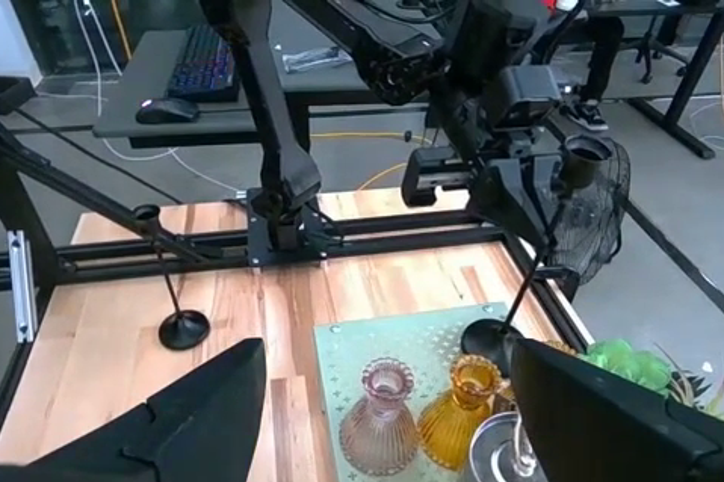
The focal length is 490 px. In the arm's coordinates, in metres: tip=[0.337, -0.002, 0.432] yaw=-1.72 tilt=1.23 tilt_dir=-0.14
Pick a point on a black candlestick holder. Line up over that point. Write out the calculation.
Black candlestick holder: at (490, 334)
Going straight down, the gripper lands: below the picture
Gap right in the picture ~ 0.128 m
Gap up in the picture ~ 0.271 m
Picture right, in the arm's axes = (cos(yaw), sin(yaw)) = (cos(-1.72), sin(-1.72)) = (-0.149, -0.989)
Picture up, in the arm's axes = (-sin(yaw), cos(yaw)) = (0.989, -0.149)
Move = gap right * picture right + gap up * picture up = 0.128 * (-0.149, -0.989) + 0.271 * (0.989, -0.149) = (0.249, -0.167) m
Target = tip + move = (0.337, -0.002) + (0.249, -0.167) = (0.586, -0.169) m
Distance to move = sqrt(0.249**2 + (-0.167)**2) = 0.300 m
Lined up before moving (within 0.02 m)? 0.300 >= 0.02, so no
